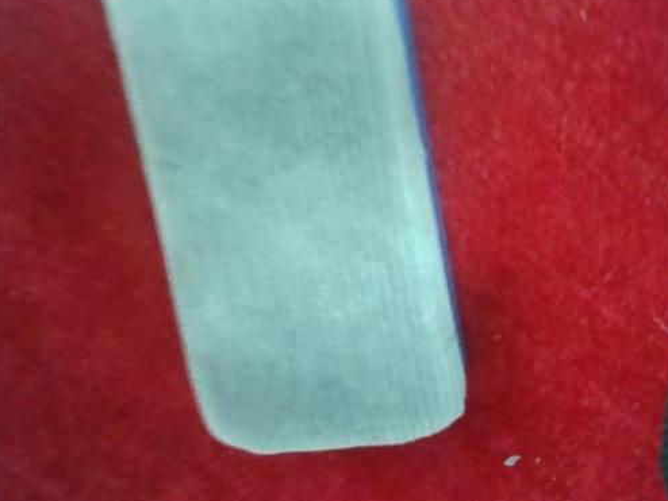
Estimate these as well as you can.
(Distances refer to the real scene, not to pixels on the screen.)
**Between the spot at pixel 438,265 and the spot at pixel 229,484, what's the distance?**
3.6 inches.

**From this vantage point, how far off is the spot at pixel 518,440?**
7.4 inches.

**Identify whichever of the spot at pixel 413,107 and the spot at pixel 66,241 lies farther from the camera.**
The spot at pixel 66,241.

